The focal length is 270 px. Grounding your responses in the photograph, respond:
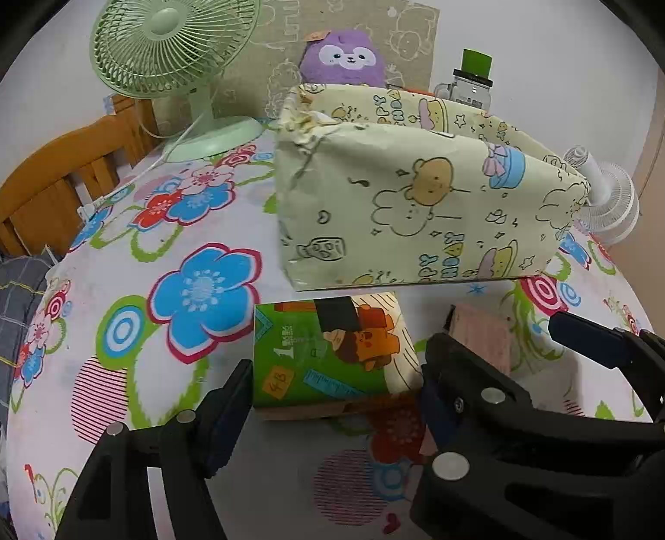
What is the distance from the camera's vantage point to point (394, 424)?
0.355 feet

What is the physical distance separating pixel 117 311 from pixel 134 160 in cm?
45.0

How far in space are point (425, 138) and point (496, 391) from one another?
9.2 centimetres

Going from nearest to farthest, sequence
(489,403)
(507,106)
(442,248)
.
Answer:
(489,403)
(442,248)
(507,106)

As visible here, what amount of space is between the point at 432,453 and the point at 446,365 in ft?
0.180

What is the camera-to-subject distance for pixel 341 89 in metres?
0.195

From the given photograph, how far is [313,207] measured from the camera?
0.362 feet

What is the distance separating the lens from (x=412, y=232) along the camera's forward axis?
127 mm

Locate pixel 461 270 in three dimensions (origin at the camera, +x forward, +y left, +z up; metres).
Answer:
(0.155, -0.081, 0.001)

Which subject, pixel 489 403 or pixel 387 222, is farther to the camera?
pixel 387 222

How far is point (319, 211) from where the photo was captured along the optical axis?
11.2 cm

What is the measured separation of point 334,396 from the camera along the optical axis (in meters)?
0.092

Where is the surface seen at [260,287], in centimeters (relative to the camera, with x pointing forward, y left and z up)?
(16.4, 4.5, -1.1)

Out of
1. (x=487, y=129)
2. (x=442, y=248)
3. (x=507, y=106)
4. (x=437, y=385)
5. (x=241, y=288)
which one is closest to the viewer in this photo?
(x=437, y=385)

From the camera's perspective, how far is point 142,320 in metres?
0.143

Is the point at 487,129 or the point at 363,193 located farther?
the point at 487,129

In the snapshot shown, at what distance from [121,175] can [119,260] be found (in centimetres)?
47.2

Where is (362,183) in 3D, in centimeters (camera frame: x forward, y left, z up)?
(10.3, -1.2, 3.5)

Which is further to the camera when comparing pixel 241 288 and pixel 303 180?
pixel 241 288

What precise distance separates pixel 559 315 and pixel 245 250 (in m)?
0.215

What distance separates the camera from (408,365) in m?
0.100

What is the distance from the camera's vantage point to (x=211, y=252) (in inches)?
7.35

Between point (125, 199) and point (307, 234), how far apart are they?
0.299m
